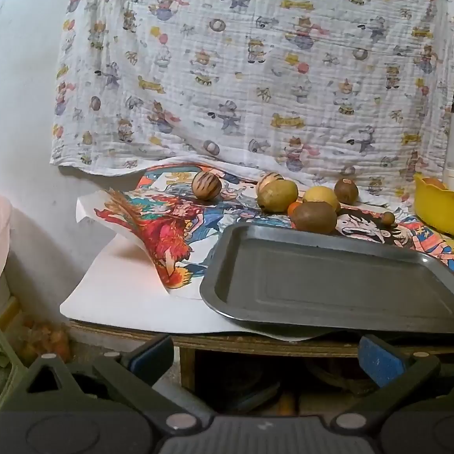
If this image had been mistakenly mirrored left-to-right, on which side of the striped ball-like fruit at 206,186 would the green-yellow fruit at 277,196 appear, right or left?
left
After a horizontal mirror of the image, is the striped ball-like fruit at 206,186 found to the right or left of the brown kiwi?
right
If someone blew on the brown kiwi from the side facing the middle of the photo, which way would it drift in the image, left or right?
right
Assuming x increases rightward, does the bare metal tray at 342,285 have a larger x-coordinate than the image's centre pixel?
yes
